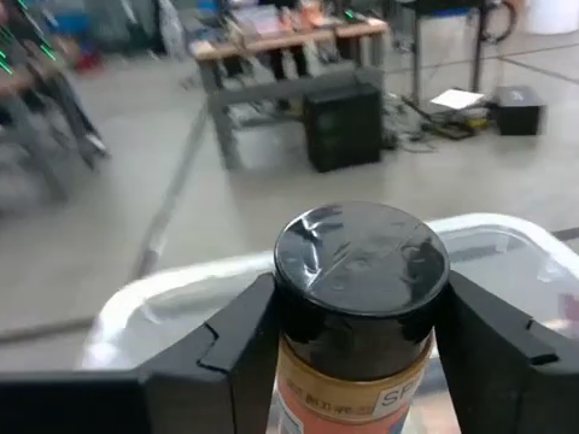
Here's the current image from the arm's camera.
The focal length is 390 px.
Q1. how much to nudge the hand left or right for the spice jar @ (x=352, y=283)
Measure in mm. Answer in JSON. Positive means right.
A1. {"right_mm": -2}

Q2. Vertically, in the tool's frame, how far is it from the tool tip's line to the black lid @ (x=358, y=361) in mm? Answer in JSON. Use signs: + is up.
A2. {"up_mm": -4}

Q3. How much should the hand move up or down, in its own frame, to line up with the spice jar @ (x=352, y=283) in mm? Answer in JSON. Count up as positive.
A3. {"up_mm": 12}

